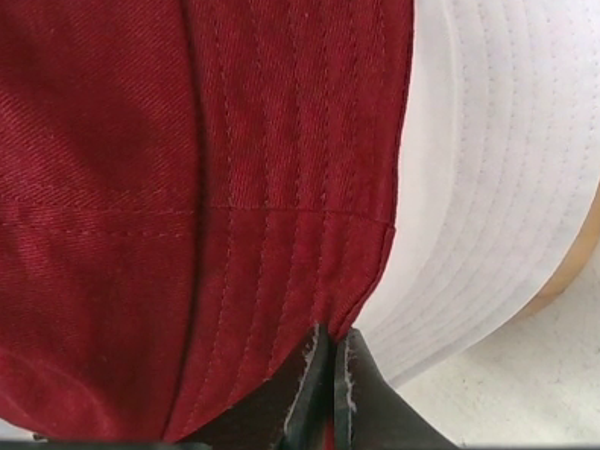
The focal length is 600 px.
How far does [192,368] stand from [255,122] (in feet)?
0.23

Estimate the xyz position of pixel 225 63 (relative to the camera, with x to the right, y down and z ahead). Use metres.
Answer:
(-0.018, -0.040, 0.154)

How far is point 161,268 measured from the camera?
158mm

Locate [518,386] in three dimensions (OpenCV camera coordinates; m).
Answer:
(0.106, 0.078, 0.275)

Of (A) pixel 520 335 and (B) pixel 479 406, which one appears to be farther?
(B) pixel 479 406

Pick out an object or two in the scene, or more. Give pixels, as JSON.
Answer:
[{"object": "white hat", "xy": [511, 161]}]

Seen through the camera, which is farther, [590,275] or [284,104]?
[590,275]

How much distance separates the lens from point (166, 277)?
0.16 meters

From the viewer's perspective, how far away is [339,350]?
4.98 inches

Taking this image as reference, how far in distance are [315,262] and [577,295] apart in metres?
0.15

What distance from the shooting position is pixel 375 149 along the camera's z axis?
16.4 cm

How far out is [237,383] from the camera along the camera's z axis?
168mm

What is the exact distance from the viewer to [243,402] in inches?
3.69

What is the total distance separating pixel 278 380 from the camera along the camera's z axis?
10.3 centimetres

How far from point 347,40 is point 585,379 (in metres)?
0.18

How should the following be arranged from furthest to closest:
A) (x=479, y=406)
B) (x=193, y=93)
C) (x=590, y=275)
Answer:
(x=479, y=406)
(x=590, y=275)
(x=193, y=93)

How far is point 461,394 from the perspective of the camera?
1.010ft

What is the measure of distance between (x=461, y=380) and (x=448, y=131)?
0.15 m
